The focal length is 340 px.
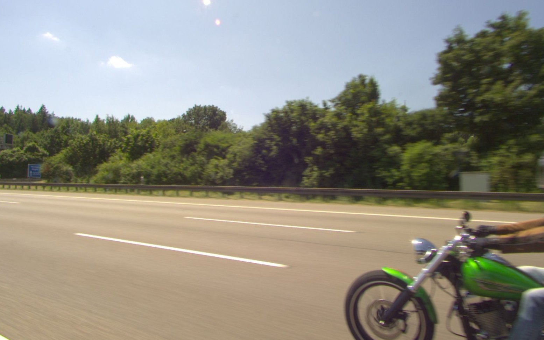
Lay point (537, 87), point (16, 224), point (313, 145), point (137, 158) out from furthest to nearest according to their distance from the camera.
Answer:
point (137, 158) > point (313, 145) > point (537, 87) > point (16, 224)

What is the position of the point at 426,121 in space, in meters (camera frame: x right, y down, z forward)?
(9.85, -2.97, 22.09)

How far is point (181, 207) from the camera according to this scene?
15259 millimetres

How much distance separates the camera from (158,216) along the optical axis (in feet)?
39.3

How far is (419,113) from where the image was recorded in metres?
22.4

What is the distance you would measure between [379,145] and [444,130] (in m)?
4.40

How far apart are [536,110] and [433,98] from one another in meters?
5.75

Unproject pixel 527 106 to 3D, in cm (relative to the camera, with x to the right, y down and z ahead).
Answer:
(1427, -341, 1949)

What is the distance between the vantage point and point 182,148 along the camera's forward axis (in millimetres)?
32434

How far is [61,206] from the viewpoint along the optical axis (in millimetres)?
15703

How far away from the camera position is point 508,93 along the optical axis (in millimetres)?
18836

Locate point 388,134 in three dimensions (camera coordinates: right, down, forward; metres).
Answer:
(7.25, -2.11, 21.57)

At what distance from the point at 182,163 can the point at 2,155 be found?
5403 cm

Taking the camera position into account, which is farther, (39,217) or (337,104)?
(337,104)

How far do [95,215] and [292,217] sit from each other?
7134 millimetres

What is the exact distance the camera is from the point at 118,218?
11.4 metres

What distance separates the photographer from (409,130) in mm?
21803

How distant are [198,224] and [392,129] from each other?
16.3m

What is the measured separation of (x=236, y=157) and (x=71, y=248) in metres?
21.4

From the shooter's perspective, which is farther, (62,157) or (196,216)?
(62,157)

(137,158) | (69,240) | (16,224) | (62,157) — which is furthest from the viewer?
(62,157)

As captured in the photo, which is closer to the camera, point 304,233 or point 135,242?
point 135,242

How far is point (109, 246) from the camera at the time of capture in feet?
23.2
